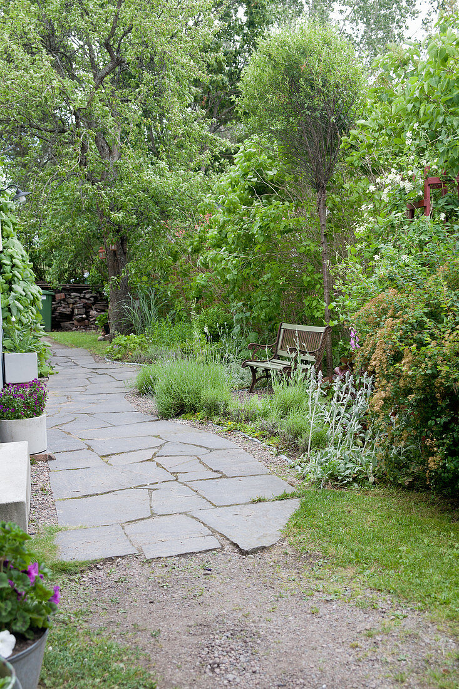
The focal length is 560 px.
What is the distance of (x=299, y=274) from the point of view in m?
7.34

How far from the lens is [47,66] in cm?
905

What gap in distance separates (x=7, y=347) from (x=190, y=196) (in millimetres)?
6165

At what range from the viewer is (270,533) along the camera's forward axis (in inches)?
123

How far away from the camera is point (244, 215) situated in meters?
7.55

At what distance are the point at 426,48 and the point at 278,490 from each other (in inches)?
126

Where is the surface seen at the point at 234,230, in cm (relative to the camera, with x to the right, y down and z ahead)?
(7, -153, 750)

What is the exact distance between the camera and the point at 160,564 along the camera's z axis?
282 centimetres

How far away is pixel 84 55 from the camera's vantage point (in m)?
10.5

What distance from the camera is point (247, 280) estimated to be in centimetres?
789

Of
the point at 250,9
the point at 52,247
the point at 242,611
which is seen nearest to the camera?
the point at 242,611

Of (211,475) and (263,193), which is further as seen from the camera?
(263,193)

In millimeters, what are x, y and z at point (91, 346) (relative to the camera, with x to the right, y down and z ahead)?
(-2963, 47, 11891)

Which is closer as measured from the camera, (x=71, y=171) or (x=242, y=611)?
(x=242, y=611)

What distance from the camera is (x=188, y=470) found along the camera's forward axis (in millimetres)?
4215

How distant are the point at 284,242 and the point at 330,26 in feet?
8.12

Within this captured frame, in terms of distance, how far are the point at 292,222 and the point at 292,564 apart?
15.8ft

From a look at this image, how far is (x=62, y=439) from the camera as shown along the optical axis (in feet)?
16.4

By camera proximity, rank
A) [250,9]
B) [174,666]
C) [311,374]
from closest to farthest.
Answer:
1. [174,666]
2. [311,374]
3. [250,9]

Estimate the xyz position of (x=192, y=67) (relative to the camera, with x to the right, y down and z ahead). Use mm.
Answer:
(-704, -5265, 10578)

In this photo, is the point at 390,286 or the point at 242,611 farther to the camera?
the point at 390,286

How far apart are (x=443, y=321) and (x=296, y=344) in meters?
3.55

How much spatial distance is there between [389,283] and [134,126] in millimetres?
7865
